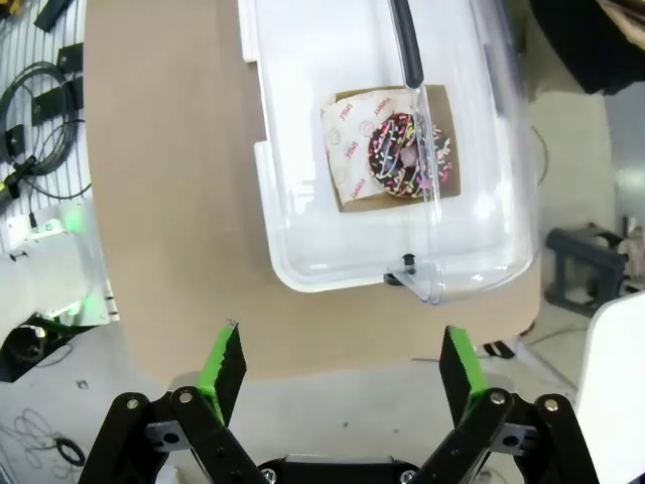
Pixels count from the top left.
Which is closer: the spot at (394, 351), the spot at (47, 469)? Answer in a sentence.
The spot at (394, 351) is closest.
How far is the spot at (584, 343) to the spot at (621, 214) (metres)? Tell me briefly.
Estimated: 0.68 m.
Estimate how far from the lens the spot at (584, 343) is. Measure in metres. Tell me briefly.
1.45 m.
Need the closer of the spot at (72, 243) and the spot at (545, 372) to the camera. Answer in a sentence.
The nearer one is the spot at (72, 243).
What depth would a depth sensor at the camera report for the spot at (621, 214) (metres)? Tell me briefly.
Around 1.40 m.
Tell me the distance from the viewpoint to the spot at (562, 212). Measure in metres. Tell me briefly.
About 1.40 m from the camera.
